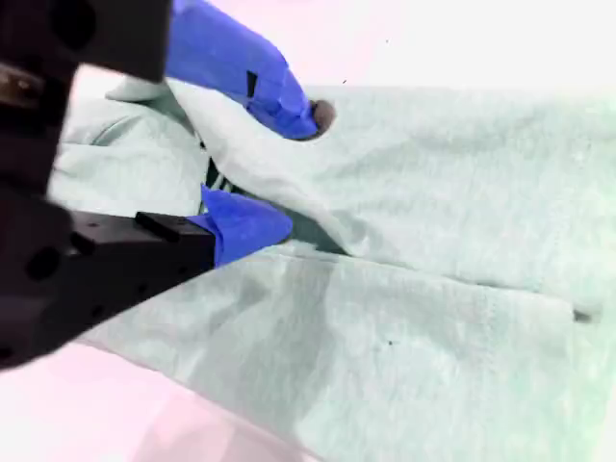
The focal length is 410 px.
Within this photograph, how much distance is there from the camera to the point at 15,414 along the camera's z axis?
185mm

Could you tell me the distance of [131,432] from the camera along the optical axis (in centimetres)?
16.3

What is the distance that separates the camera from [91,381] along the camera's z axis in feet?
0.598

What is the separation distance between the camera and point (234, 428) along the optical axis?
145 mm

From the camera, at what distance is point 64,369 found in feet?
0.629

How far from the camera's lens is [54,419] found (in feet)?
0.582

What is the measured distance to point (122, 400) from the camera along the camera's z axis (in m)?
0.172

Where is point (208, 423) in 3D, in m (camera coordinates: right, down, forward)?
(-0.044, 0.080, 0.152)

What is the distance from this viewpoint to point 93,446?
16.4 centimetres

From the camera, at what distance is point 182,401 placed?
0.160m
